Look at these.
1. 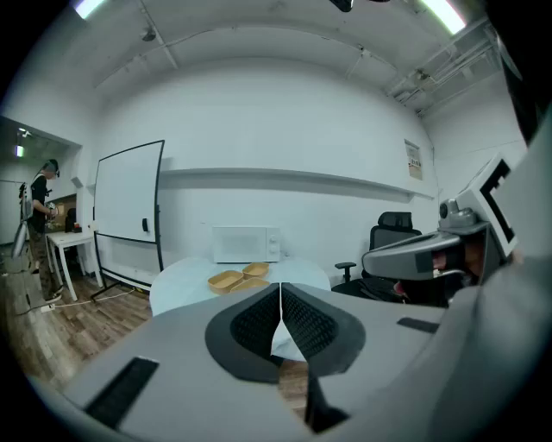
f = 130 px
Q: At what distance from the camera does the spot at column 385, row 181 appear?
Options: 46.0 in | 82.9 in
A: 46.0 in
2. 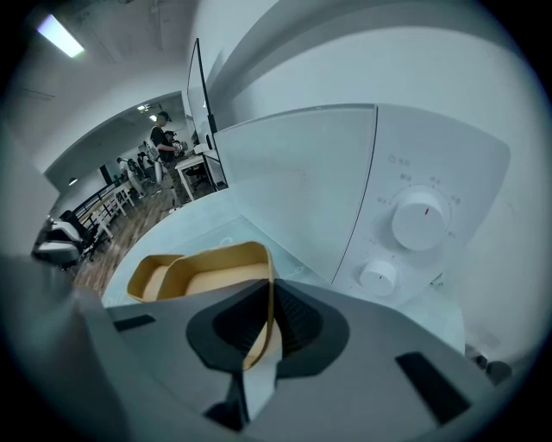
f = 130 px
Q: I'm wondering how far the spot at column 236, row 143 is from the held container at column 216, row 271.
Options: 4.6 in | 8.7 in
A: 8.7 in
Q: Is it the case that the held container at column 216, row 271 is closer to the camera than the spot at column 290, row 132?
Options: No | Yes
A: No
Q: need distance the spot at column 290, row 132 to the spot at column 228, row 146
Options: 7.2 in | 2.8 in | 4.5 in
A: 7.2 in
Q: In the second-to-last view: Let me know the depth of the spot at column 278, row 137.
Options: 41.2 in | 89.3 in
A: 41.2 in
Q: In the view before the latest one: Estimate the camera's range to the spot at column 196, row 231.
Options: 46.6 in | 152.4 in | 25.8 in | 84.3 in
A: 46.6 in
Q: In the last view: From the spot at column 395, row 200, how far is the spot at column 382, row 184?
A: 0.6 in
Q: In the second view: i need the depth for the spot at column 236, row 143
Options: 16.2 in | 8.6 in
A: 8.6 in
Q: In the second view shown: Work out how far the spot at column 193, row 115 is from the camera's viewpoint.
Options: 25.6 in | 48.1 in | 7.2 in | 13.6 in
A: 48.1 in
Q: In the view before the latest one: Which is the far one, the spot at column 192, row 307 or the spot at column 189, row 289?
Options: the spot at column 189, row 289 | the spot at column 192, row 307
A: the spot at column 189, row 289
